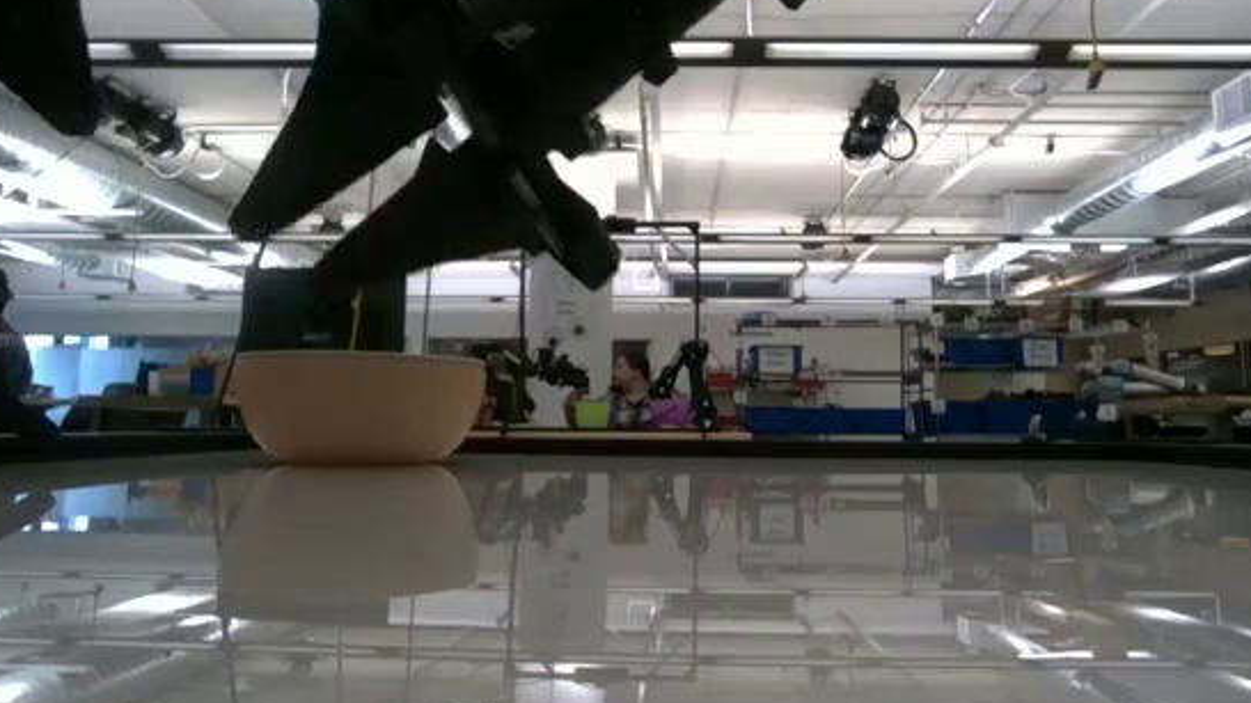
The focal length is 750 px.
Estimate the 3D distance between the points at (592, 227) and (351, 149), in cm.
9.5
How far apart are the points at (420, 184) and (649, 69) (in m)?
0.092
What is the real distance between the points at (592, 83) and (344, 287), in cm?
10.9
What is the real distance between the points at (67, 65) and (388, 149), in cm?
16.6
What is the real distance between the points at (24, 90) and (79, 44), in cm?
2.7
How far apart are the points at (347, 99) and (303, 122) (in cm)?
1.5
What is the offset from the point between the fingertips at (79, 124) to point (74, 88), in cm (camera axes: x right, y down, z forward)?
0.2, -1.2, -0.5
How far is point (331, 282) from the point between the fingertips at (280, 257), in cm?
1.7
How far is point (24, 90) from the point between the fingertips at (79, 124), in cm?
2.0
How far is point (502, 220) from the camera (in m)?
0.257
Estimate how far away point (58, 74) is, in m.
0.281
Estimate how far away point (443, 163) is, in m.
0.277
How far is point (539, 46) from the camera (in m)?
0.224
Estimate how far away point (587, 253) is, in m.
0.291
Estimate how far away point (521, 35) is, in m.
0.224
